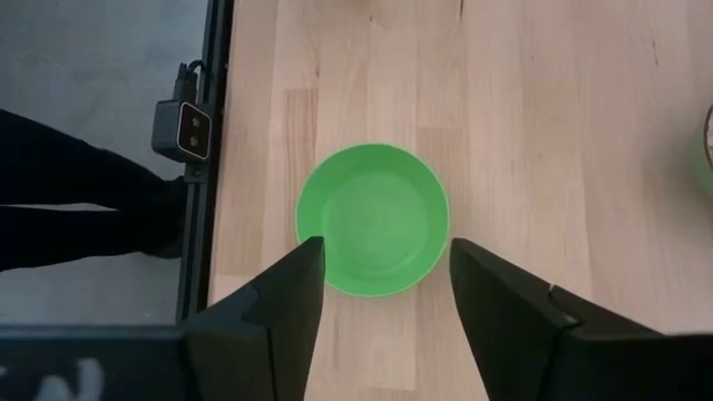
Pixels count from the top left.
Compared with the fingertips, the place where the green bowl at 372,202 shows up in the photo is higher.
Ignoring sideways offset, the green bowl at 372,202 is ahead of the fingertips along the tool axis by 21 cm.
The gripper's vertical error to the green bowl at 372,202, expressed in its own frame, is 6 cm down.
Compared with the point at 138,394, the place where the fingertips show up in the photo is higher.
